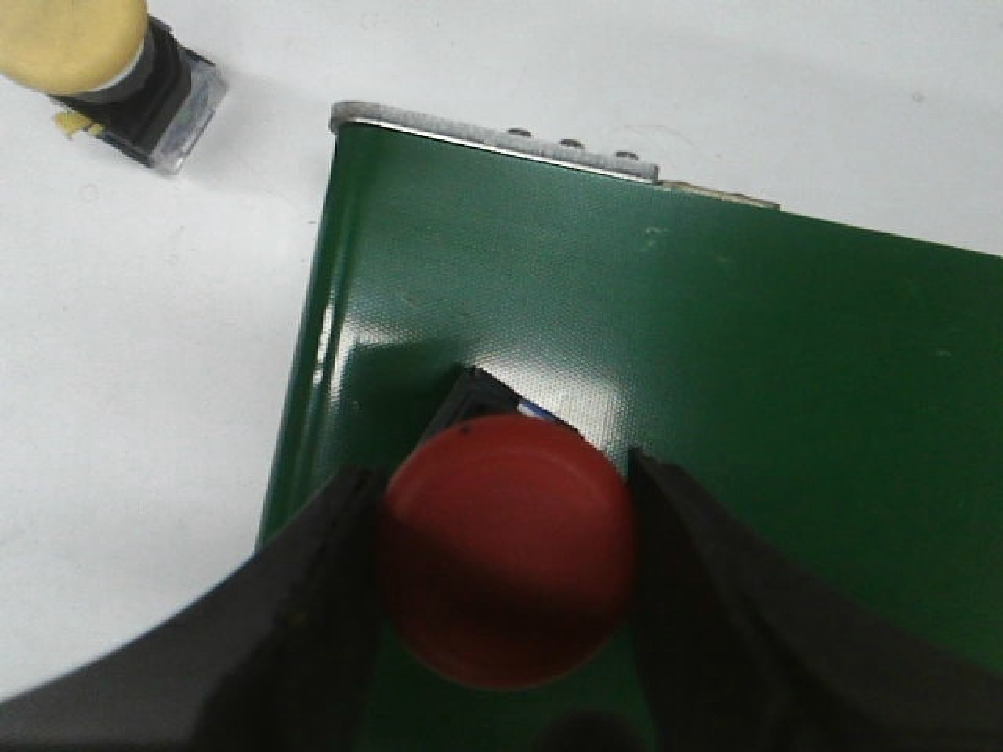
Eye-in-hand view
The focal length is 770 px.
Prompt: how far is it the yellow button seen at column 110, row 71 to the belt seen at column 706, row 408
Options: 16.2cm | 8.0cm
Response: 16.2cm

Prompt: how wide the red button seen at column 505, row 569 is?
Options: 2.0cm | 4.0cm
Response: 4.0cm

Prompt: How far away does the yellow button seen at column 110, row 71 sit from the point where this was shot?
Options: 9.2cm | 2.4cm | 4.7cm | 18.0cm
Response: 18.0cm

Prompt: How much distance separates the camera from the belt?
Options: 30.8cm | 11.9cm | 7.4cm | 19.1cm
Response: 19.1cm

Prompt: Estimate the camera's range to the red button seen at column 505, row 569.
Options: 20.7cm | 38.7cm | 11.1cm
Response: 11.1cm

